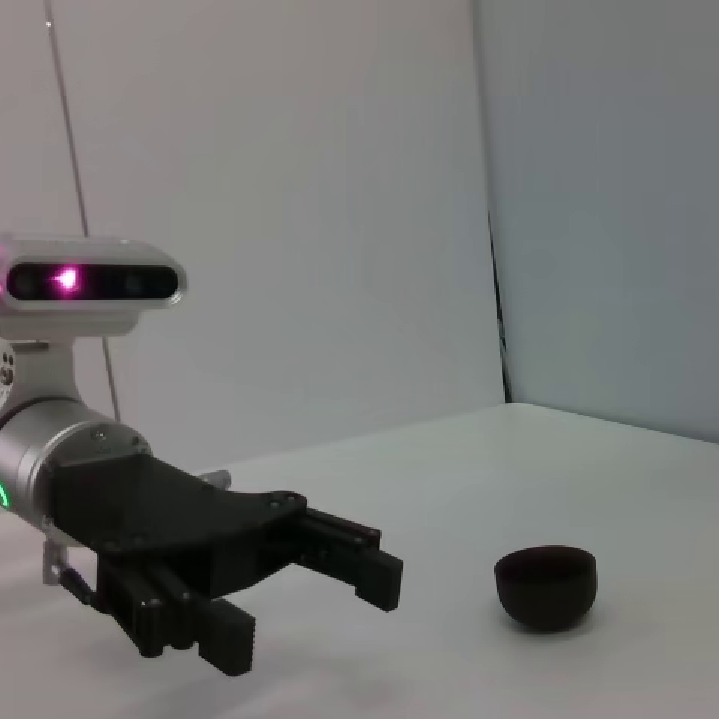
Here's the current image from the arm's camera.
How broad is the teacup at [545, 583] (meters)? Roughly 0.049 meters
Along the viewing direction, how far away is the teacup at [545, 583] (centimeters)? Roughly 43.0 centimeters
